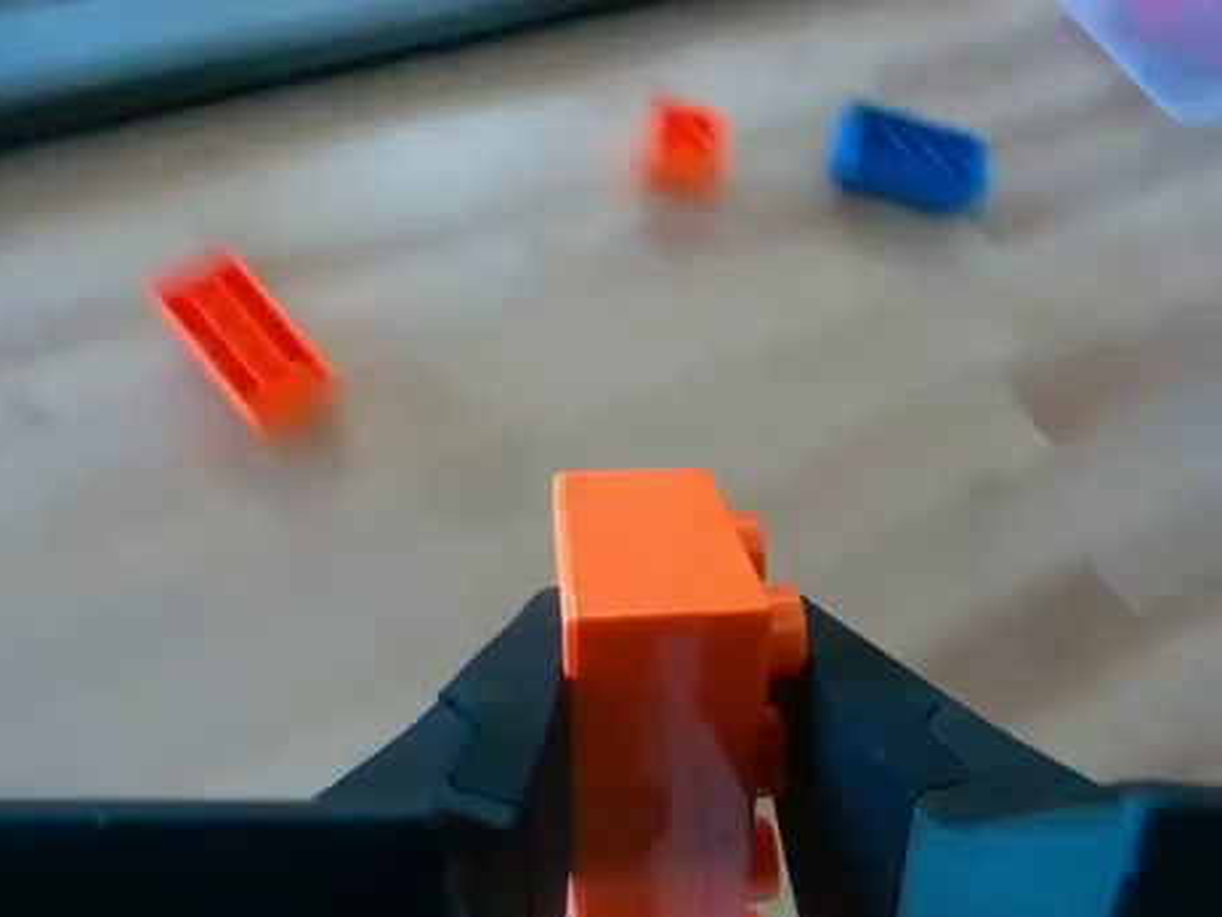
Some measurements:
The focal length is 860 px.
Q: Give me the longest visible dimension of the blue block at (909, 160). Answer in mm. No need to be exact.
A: ~69 millimeters
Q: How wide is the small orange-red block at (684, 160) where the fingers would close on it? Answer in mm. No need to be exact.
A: ~36 millimeters
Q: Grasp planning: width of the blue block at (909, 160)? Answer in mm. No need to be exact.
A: ~36 millimeters
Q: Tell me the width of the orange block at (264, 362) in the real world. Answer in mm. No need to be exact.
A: ~34 millimeters
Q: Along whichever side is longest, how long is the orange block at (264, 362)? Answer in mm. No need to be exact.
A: ~71 millimeters
